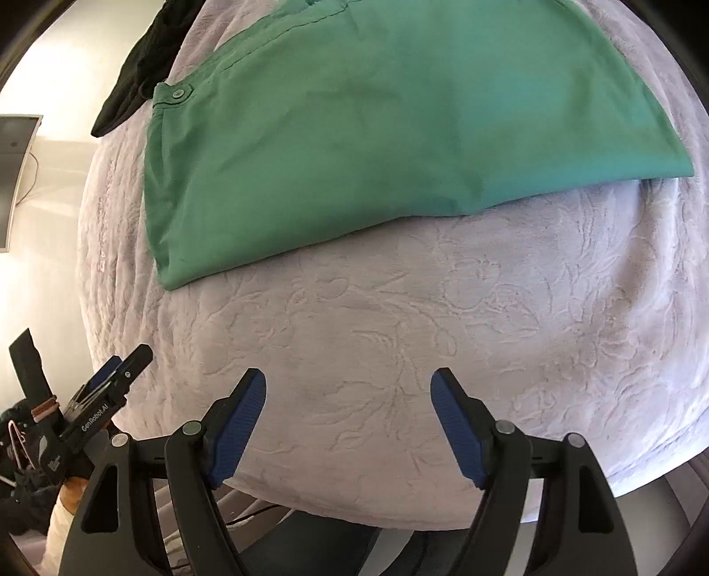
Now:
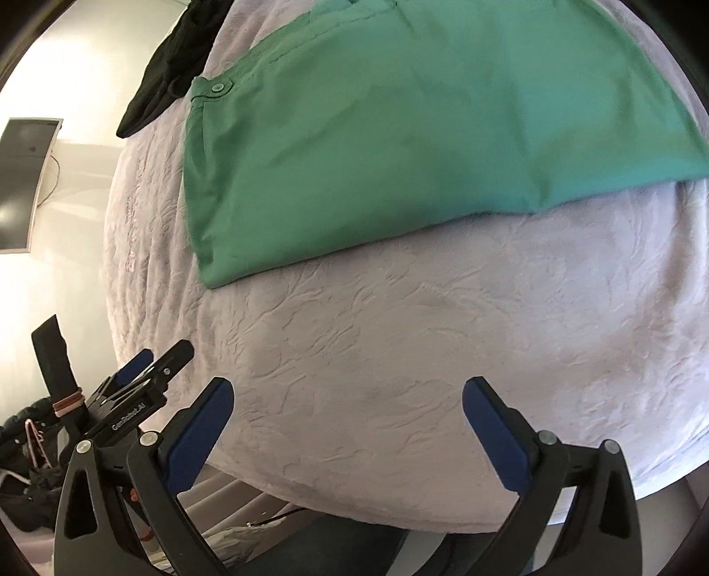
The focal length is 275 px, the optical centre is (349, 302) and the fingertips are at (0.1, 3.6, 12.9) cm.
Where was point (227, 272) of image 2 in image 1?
[179, 275]
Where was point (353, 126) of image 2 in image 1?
[293, 132]
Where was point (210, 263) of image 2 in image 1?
[167, 266]
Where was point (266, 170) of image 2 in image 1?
[215, 176]
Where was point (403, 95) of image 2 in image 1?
[343, 99]
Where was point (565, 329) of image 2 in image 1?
[497, 334]
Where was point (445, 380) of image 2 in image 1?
[370, 382]
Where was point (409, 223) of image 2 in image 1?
[334, 229]
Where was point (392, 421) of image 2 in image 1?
[324, 418]
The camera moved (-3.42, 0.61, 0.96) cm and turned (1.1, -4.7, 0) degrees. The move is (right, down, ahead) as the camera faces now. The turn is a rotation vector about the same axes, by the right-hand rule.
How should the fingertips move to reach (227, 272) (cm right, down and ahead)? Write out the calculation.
Same point in image 1: (179, 275)
Lens distortion: too large to triangulate
Depth by eye ≈ 24.3 cm
Right of the camera ≈ -11.6 cm
Down from the camera ≈ -2.9 cm
From the fingertips = (right, down, depth) - fingertips = (-11.6, -2.9, 24.3) - (0.1, 3.6, 12.9) = (-11.7, -6.5, 11.4) cm
Between the fingers? no
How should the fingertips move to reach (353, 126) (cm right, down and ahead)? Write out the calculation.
Same point in image 1: (293, 132)
Lens distortion: too large to triangulate
Depth by eye ≈ 18.4 cm
Right of the camera ≈ 0.3 cm
Down from the camera ≈ -13.8 cm
From the fingertips = (right, down, depth) - fingertips = (0.3, -13.8, 18.4) - (0.1, 3.6, 12.9) = (0.2, -17.4, 5.5) cm
Between the fingers? no
